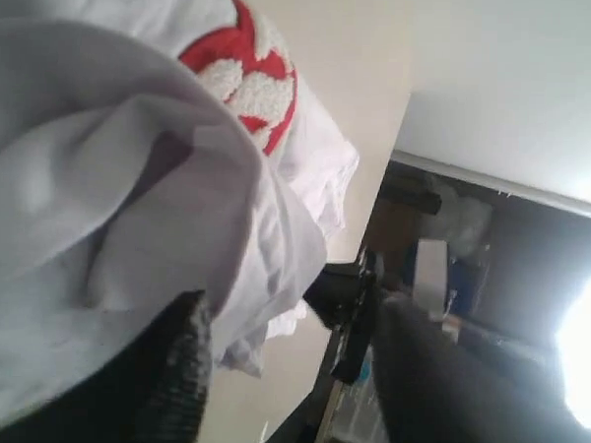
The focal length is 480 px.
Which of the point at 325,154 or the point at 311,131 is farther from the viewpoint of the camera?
the point at 325,154

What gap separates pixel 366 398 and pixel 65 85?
1.546 m

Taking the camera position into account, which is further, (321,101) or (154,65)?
(321,101)

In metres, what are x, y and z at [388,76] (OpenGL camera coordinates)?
(0.136, 0.212, -0.701)

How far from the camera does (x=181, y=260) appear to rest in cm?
15.0

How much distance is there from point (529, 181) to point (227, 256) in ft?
3.943

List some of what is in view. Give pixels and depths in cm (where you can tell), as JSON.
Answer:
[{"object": "red logo", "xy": [243, 77], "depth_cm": 17.1}, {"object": "white T-shirt", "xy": [125, 199]}]

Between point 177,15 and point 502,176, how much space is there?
122.4cm

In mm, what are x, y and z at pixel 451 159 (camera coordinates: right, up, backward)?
(407, 161, -1267)

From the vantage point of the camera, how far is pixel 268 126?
0.676ft

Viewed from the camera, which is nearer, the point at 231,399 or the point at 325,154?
the point at 325,154

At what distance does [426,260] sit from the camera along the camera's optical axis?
39.6cm

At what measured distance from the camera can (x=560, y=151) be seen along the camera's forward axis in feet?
3.145

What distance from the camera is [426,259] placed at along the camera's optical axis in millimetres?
397

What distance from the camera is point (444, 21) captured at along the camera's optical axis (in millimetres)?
717

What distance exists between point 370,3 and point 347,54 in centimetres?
6.5

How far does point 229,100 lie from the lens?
6.73 inches

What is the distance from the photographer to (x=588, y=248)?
9.067ft
